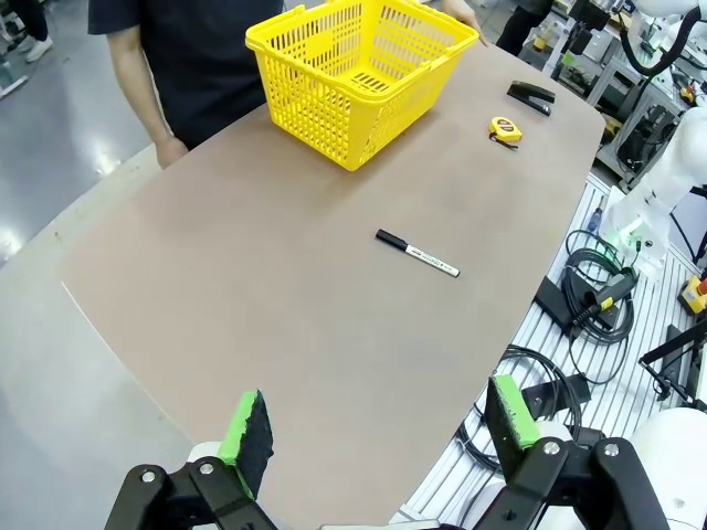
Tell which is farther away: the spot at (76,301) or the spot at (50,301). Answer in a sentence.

Of the spot at (76,301) and the spot at (50,301), the one with the larger depth is the spot at (50,301).

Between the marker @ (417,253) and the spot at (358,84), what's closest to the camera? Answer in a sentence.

Comparing the marker @ (417,253) with the spot at (358,84), the nearer to the camera is the marker @ (417,253).

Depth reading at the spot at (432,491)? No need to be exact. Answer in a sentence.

From the viewpoint of this photo, the spot at (432,491) is 22 inches away.

